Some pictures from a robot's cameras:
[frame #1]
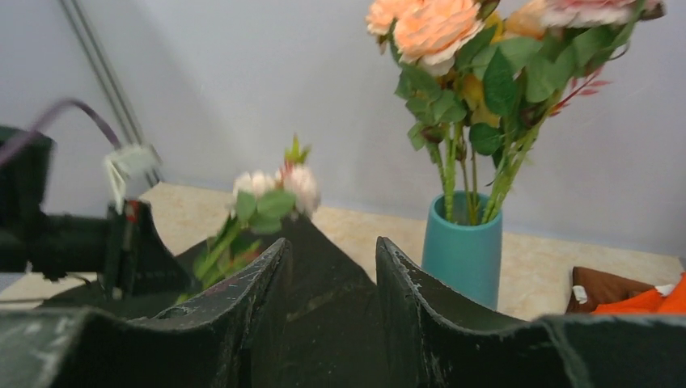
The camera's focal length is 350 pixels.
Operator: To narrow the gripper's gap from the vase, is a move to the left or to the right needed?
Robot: Right.
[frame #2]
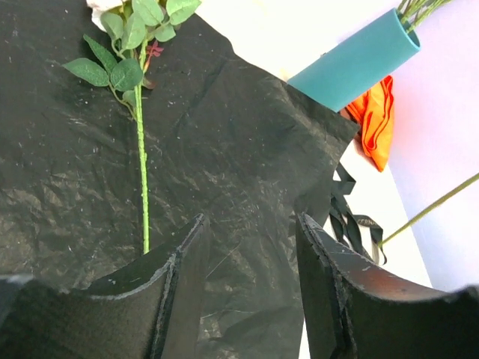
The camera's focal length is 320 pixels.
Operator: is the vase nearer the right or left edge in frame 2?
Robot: Right.
